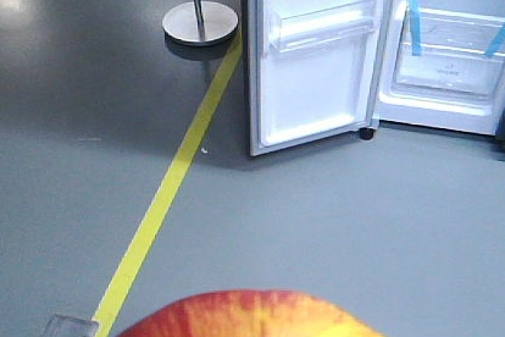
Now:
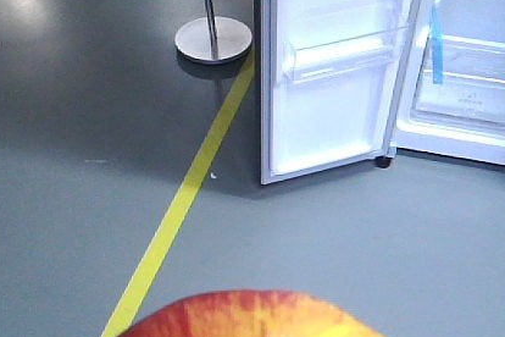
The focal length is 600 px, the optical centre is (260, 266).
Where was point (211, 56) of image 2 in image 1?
[199, 38]
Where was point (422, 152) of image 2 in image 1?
[404, 123]
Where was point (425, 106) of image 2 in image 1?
[405, 79]
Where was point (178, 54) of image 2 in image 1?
[166, 37]
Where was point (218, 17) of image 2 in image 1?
[205, 2]
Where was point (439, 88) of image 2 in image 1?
[418, 60]
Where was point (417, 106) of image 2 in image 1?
[398, 79]
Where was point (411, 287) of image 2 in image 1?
[396, 248]
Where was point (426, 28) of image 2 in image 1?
[404, 1]
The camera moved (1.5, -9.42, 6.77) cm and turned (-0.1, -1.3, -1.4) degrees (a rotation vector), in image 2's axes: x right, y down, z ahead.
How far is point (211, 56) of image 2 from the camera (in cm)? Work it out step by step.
Same point in image 1: (199, 38)
Lens distortion: small
With the camera's turn undone = (199, 38) rotated by (0.1, 1.3, 1.4) degrees = (218, 36)
Disparity in y = 36 - 56 = -20 px
Pixels from centre = 36 - 266 = -230 px
Depth = (focal length · move down - pixels from centre · move ahead) / disparity = (600 · (-9.42) - (-230) · 6.77) / (-20) = (-5652 - (-1557.1)) / (-20) = -4094.9 / (-20) = 204.7 cm
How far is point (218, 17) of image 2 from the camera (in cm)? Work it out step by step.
Same point in image 1: (205, 2)
Lens distortion: small
With the camera's turn undone = (205, 2) rotated by (0.1, 1.3, 1.4) degrees = (225, 0)
Disparity in y = 0 - 17 = -17 px
Pixels from centre = 0 - 266 = -266 px
Depth = (focal length · move down - pixels from centre · move ahead) / disparity = (600 · (-9.42) - (-266) · 6.77) / (-17) = (-5652 - (-1800.82)) / (-17) = -3851.18 / (-17) = 226.5 cm
